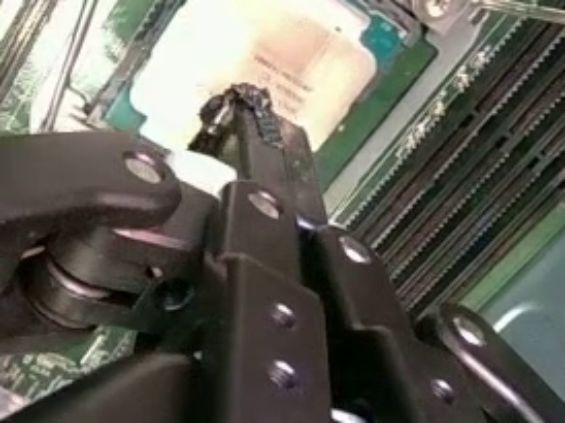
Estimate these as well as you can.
Is the spot at (275, 139) located more distant from the camera compared to the spot at (48, 380)? Yes or no? no
Depth to the spot at (157, 98), please. Use mm. Digits only. 178
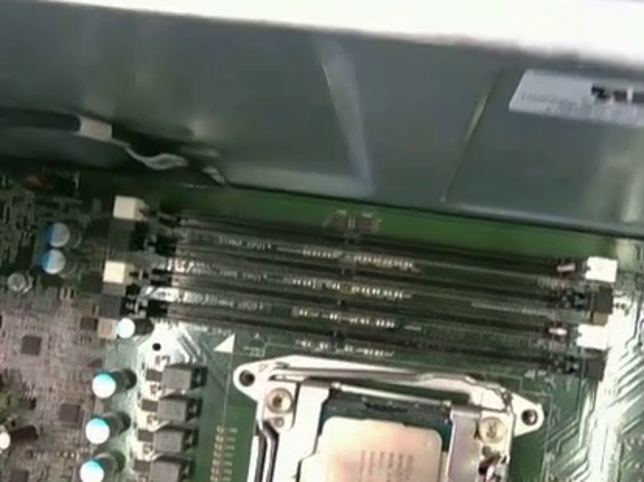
Is the spot at (515, 476) located more distant from the camera compared to the spot at (441, 64)? Yes or no? yes
Depth to the spot at (210, 321), please. Use mm. Digits only. 210
